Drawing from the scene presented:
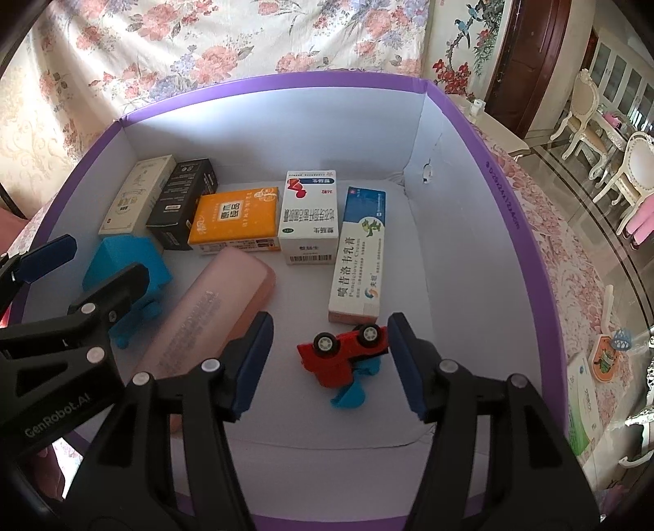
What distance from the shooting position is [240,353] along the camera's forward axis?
3.28 inches

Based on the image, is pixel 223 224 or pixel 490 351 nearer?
pixel 490 351

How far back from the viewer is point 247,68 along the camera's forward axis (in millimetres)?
529

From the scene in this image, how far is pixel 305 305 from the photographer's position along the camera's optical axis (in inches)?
7.15

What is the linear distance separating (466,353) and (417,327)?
0.06 m

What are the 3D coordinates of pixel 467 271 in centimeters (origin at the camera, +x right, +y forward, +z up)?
(7.9, 13.0, -1.0)

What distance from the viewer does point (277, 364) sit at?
0.522 feet

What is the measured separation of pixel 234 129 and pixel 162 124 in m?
0.07

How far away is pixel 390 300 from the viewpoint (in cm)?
18.5

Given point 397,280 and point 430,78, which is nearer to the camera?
point 397,280

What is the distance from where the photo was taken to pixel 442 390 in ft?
0.21

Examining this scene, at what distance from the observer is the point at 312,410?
0.468 feet

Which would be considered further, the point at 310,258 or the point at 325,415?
the point at 310,258

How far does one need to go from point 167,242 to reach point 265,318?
5.87 inches

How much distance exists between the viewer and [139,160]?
0.20 metres

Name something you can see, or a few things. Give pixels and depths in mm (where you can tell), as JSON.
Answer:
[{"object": "frosted pink case", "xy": [208, 310], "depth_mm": 144}, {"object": "overturned red toy car", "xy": [347, 351], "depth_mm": 134}, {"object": "floral worktop", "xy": [572, 261]}, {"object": "purple-rimmed cardboard container", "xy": [463, 129], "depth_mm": 122}, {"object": "green-and-white carton", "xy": [582, 404]}]

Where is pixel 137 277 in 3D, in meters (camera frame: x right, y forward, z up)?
(-0.096, 0.098, -0.012)

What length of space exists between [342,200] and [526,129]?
8.045ft
